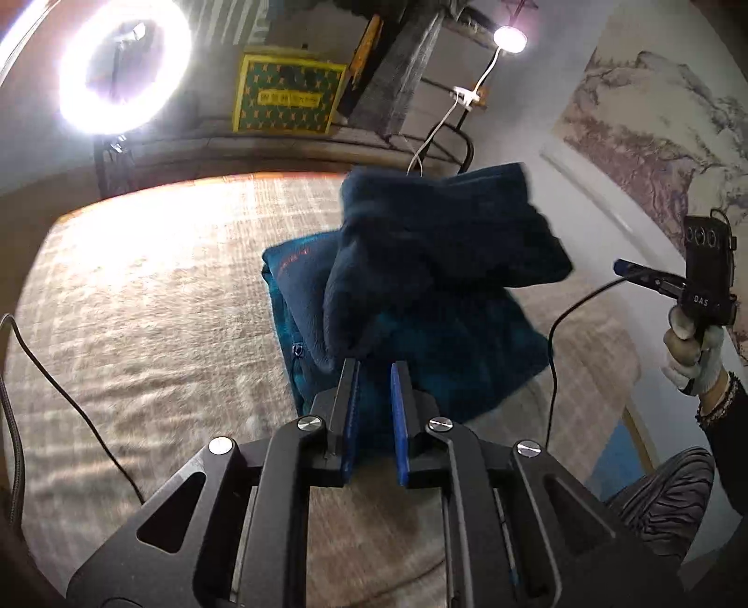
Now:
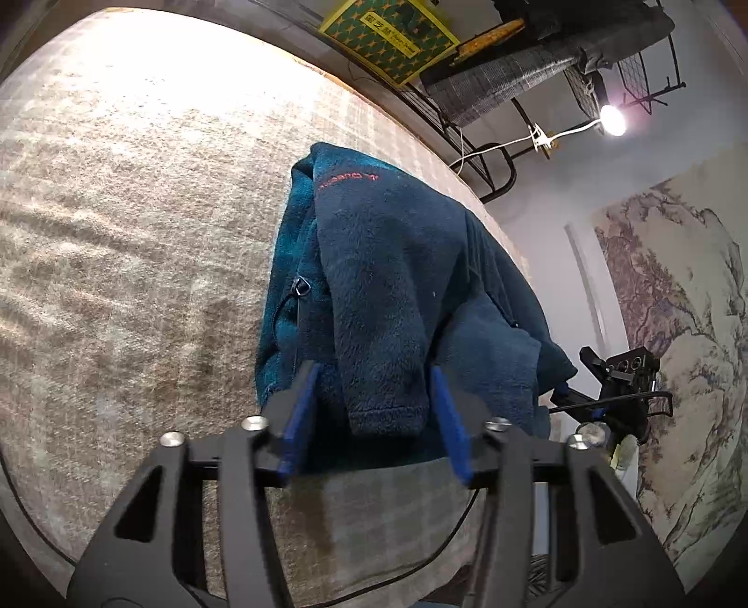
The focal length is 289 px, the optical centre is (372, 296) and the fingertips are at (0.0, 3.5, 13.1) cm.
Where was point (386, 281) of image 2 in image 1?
[338, 313]
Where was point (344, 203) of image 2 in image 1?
[292, 282]
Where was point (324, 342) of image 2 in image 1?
[324, 377]
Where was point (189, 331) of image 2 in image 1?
[246, 410]
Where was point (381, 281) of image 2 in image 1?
[335, 315]
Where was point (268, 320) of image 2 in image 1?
[291, 381]
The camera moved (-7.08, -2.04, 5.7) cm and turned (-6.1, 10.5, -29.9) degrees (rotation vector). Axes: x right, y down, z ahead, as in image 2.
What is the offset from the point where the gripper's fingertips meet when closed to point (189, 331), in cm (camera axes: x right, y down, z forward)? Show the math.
In image 1: (246, 410)
Lens distortion: too large to triangulate
Depth ≈ 14.5 cm
Right of the camera ≈ -10.9 cm
Down from the camera ≈ 2.1 cm
From the fingertips = (right, down, depth) - fingertips = (-10.9, 2.1, 14.5) - (0.0, 3.5, 13.1) = (-10.9, -1.4, 1.4) cm
Would the fingertips close on that exact spot? no
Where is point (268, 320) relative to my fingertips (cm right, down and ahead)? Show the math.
In image 1: (291, 381)
Lens distortion: too large to triangulate
Depth ≈ 16.8 cm
Right of the camera ≈ -6.4 cm
Down from the camera ≈ 1.5 cm
From the fingertips = (right, down, depth) - fingertips = (-6.4, 1.5, 16.8) - (0.0, 3.5, 13.1) = (-6.4, -2.0, 3.7) cm
Would the fingertips close on that exact spot? no
